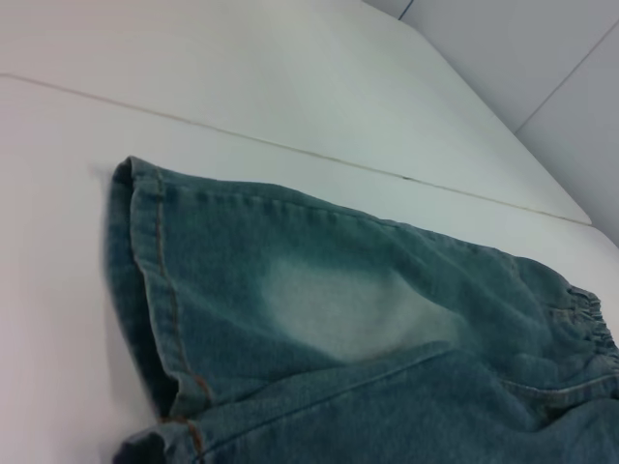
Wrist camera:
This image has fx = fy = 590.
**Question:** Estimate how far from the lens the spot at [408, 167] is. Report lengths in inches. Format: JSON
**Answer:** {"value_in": 25.9}

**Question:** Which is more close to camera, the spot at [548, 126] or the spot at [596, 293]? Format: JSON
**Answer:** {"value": "spot at [596, 293]"}

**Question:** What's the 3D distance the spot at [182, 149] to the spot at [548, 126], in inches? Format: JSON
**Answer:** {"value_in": 30.9}

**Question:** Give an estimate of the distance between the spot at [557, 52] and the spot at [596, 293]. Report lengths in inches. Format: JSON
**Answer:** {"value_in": 19.6}

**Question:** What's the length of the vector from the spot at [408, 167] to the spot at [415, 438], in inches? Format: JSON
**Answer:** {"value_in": 15.3}

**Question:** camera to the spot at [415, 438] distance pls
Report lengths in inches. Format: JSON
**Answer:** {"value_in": 12.6}

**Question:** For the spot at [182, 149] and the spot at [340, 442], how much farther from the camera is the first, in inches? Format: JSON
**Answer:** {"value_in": 5.5}

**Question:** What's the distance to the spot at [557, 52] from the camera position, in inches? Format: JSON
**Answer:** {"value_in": 39.8}

